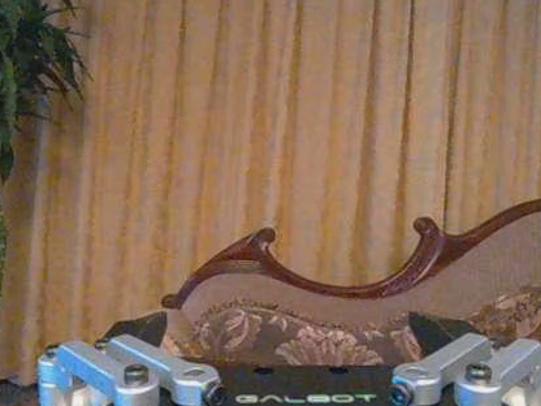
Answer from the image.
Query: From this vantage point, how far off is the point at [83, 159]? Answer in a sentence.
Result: By my estimate, the point at [83, 159] is 7.6 feet from the camera.
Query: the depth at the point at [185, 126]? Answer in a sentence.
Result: The point at [185, 126] appears at a camera distance of 7.6 feet.
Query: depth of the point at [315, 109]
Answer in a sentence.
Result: Along the camera's viewing axis, the point at [315, 109] is 7.6 feet out.
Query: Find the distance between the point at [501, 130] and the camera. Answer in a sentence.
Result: In this image, the depth of the point at [501, 130] is roughly 7.7 feet.
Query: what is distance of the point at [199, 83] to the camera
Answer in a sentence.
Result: The z-distance from the camera to the point at [199, 83] is 7.6 feet.
